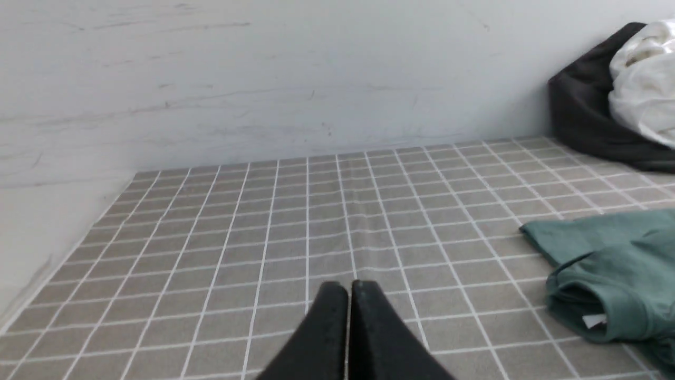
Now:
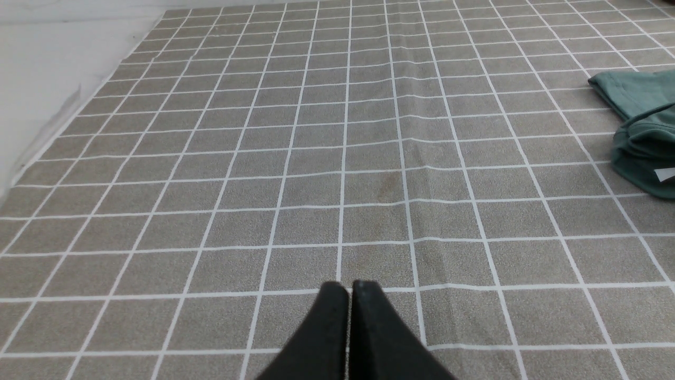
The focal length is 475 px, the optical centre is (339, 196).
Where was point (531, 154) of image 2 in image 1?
[477, 302]
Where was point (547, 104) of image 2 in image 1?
[486, 252]
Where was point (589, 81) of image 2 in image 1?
[520, 229]
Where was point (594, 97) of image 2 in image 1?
[525, 244]
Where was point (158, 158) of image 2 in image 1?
[125, 325]
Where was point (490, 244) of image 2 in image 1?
out of view
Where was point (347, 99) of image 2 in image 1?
[308, 254]
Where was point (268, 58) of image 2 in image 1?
[233, 217]
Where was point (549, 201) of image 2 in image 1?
[497, 350]
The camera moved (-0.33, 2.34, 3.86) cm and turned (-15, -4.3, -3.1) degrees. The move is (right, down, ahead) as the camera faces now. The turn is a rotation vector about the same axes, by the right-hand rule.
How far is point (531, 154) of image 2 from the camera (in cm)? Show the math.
Match in image 1: (477, 302)
Lens distortion: small
Corrected for the turn = (477, 302) rotated by (15, 4.3, 3.1) degrees = (510, 185)
Shift in y = 185 - 154 = 31 px
Pixels from centre = 185 - 196 = -11 px
Depth = (focal length · move down - pixels from centre · move ahead) / shift = (475 · 2.34 - (-11) · 3.86) / 31 = (1111.5 - (-42.46)) / 31 = 1153.96 / 31 = 37.2 cm
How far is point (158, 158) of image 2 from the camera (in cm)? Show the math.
Match in image 1: (125, 325)
Lens distortion: small
Corrected for the turn = (125, 325) rotated by (15, 4.3, 3.1) degrees = (170, 186)
Shift in y = 186 - 158 = 28 px
Pixels from centre = 186 - 196 = -10 px
Depth = (focal length · move down - pixels from centre · move ahead) / shift = (475 · 2.34 - (-10) · 3.86) / 28 = (1111.5 - (-38.6)) / 28 = 1150.1 / 28 = 41.1 cm
